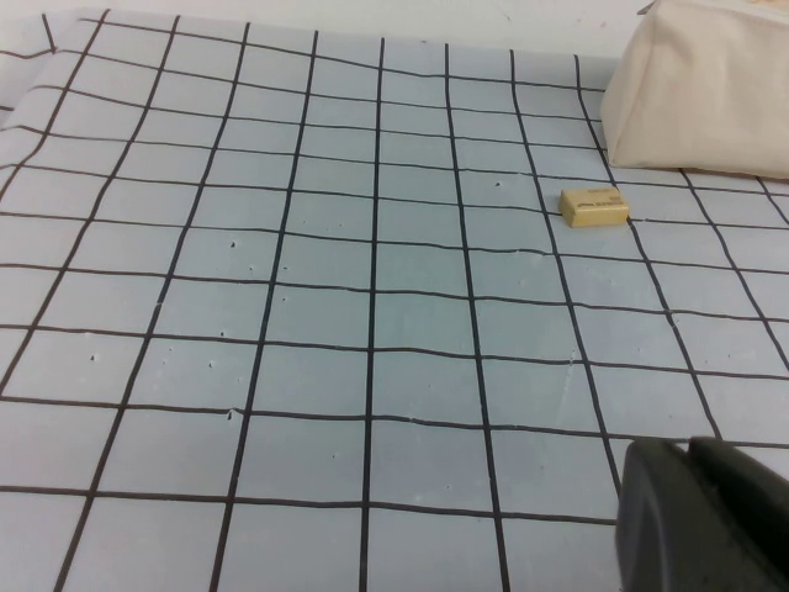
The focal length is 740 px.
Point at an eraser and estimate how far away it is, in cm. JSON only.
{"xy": [594, 205], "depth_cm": 41.2}
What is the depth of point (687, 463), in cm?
10.0
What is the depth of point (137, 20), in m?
0.533
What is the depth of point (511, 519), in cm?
27.3
